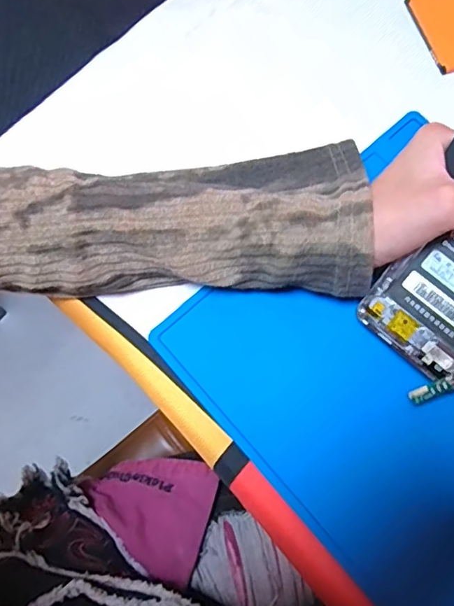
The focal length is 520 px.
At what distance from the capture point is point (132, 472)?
47.5cm

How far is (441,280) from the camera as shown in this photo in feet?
0.877

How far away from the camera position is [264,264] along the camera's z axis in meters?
0.285

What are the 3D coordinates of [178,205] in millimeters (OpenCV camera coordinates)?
(-25, -52, 278)

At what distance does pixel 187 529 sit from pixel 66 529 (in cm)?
9.5

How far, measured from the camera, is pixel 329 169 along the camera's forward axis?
0.298m

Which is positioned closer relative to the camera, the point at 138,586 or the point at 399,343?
the point at 399,343

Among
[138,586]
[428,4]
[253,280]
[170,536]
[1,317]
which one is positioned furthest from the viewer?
[1,317]

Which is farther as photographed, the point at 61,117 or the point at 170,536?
the point at 170,536

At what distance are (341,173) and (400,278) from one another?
7.0 cm

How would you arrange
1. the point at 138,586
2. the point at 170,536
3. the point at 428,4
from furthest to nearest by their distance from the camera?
the point at 170,536 → the point at 138,586 → the point at 428,4

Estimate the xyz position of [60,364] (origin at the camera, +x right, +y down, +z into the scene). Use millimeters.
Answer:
(-342, 129, 1129)

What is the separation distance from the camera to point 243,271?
29.3cm

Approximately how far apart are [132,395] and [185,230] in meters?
0.862

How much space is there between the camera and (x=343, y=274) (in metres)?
0.271

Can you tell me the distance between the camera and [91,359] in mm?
1123

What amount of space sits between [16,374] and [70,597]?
83.1cm

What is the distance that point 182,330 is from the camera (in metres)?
0.319

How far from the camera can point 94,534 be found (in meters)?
0.428

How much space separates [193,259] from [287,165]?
8.9 centimetres

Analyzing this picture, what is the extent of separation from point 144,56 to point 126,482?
0.346 m

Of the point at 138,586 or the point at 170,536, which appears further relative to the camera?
the point at 170,536

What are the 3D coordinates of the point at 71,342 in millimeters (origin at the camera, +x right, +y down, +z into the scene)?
(-321, 83, 1135)
